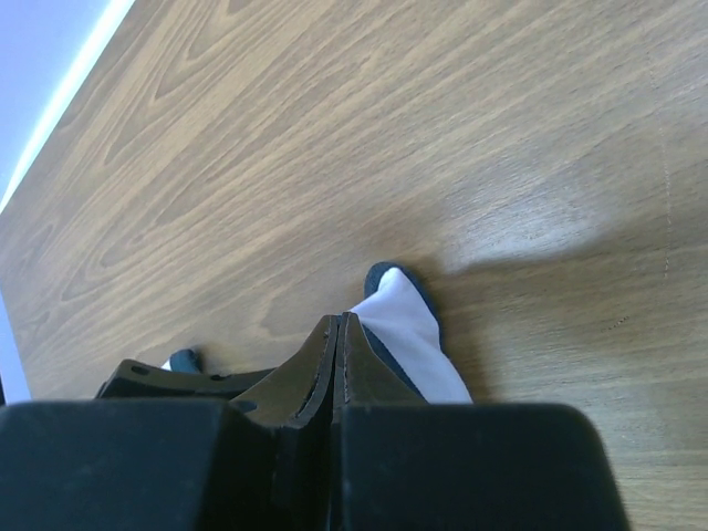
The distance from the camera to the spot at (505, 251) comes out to 6.5 inches.
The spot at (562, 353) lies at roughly 6.3 inches from the camera.
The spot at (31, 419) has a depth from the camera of 1.3 inches.
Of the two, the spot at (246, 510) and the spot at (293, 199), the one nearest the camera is the spot at (246, 510).
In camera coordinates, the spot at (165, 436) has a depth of 1.3 inches.
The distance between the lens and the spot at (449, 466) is 1.2 inches.
